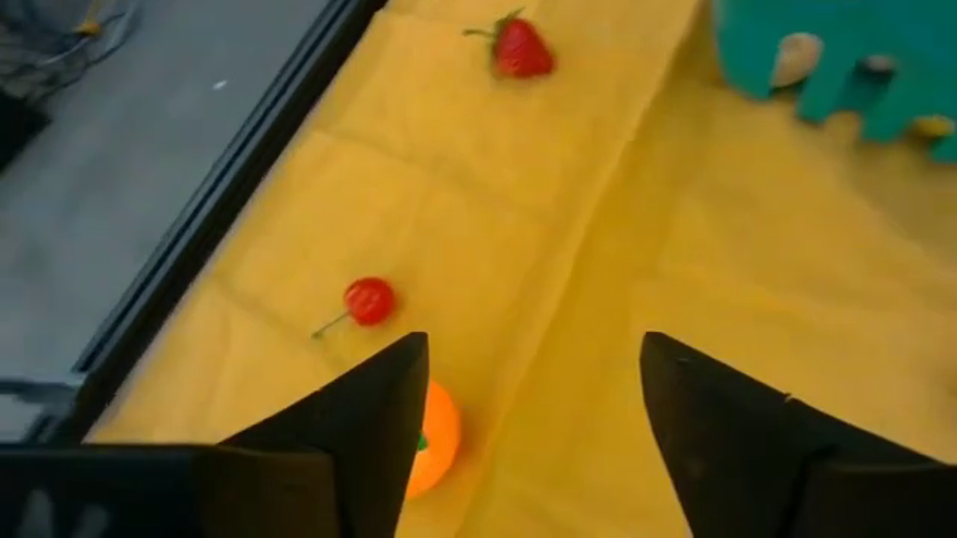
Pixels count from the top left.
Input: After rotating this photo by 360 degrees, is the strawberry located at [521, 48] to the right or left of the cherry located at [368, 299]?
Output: right
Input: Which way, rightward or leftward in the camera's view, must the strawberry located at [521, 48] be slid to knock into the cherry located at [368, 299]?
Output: leftward
